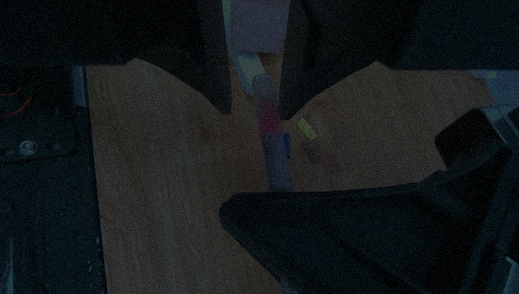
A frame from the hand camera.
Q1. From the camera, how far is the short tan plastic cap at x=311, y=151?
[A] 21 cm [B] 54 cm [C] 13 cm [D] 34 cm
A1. [D]

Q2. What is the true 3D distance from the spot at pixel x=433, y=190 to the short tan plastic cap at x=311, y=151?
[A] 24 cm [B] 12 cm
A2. [A]

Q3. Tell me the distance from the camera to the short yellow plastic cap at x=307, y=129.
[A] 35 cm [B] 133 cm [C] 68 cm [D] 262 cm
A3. [A]

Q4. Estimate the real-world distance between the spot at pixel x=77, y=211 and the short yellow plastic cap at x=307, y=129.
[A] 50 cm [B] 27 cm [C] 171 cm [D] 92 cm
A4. [B]

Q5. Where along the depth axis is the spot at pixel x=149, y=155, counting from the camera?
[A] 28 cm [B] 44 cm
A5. [A]

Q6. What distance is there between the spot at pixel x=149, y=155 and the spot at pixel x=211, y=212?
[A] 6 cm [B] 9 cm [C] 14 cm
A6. [B]

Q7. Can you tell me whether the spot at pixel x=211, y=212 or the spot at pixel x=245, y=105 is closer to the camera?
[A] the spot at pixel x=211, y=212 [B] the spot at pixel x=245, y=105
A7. [A]

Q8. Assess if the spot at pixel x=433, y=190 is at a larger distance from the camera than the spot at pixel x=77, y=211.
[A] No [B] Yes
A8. [A]

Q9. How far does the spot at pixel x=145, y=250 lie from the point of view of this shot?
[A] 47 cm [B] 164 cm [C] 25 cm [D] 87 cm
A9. [C]

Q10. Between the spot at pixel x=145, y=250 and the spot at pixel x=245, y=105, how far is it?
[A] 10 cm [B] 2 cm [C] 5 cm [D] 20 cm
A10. [D]

